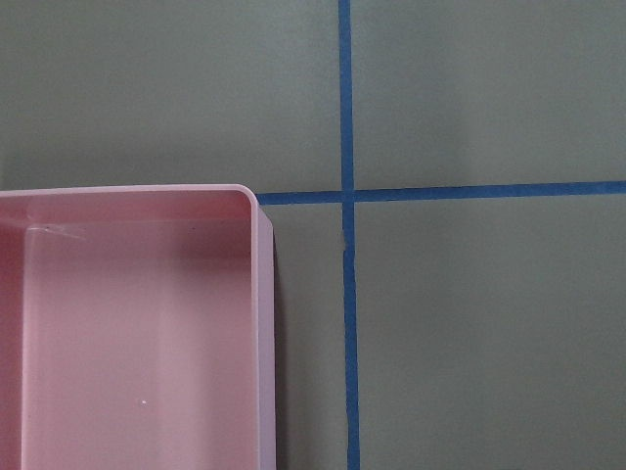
(1) Tell me the distance between the camera and point column 69, row 197.
A) 12.0 inches
B) 24.1 inches
Solution: A
(2) Estimate how far point column 69, row 197 lies from point column 502, row 142 in the physical scene.
A) 13.2 inches
B) 23.5 inches
C) 7.4 inches
Solution: A
(3) Checking: how far is point column 534, row 16 from my camera right now?
A) 66.8 inches
B) 15.1 inches
C) 31.7 inches
Solution: B
(4) Range to point column 557, row 132?
A) 7.5 inches
B) 14.8 inches
C) 3.8 inches
D) 29.0 inches
Solution: B
